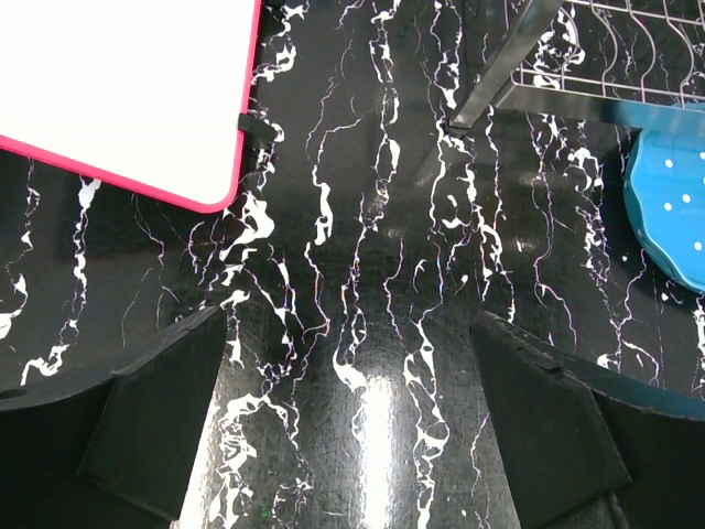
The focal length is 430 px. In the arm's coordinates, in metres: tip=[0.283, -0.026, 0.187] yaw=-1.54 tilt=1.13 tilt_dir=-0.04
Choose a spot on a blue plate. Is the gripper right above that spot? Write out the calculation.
Blue plate: at (664, 184)
Going straight down, the gripper lands at: (312, 354)
Error right in the picture ≈ 0.319 m
Error up in the picture ≈ 0.159 m
Picture right, in the arm's axes = (cos(yaw), sin(yaw)) = (cos(-1.54), sin(-1.54)) = (0.031, -1.000)
Picture up, in the arm's axes = (-sin(yaw), cos(yaw)) = (1.000, 0.031)
Move = error right × picture right + error up × picture up = 0.319 × (0.031, -1.000) + 0.159 × (1.000, 0.031) = (0.169, -0.314) m
Target = tip + move = (0.283, -0.026) + (0.169, -0.314) = (0.452, -0.340) m
Distance to move = √(0.169² + (-0.314)²) = 0.357 m
Lined up (within 0.02 m)? 0.357 ≥ 0.02, so no
